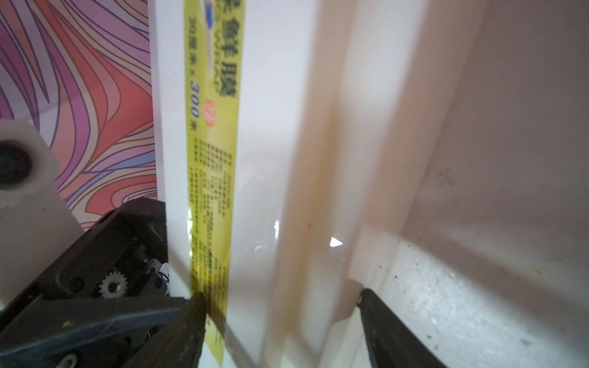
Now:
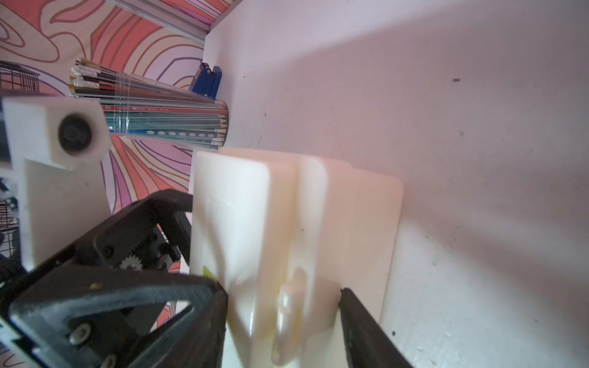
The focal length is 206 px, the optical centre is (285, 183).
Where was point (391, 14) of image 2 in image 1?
out of view
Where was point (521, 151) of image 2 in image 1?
out of view
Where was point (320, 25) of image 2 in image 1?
out of view
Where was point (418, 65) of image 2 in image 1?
out of view
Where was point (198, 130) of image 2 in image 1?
out of view
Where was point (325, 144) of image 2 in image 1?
out of view
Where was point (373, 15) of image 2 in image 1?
out of view
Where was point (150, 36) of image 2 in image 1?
out of view
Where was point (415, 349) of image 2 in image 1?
out of view
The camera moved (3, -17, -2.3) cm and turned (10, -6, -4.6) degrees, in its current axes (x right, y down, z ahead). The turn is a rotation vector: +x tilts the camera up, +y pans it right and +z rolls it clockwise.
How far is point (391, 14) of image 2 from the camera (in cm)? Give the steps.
Match in image 1: out of view, so can't triangulate
Estimated depth ≈ 14.1 cm
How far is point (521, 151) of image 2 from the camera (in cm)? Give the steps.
Match in image 1: out of view, so can't triangulate
Estimated depth ≈ 9.0 cm
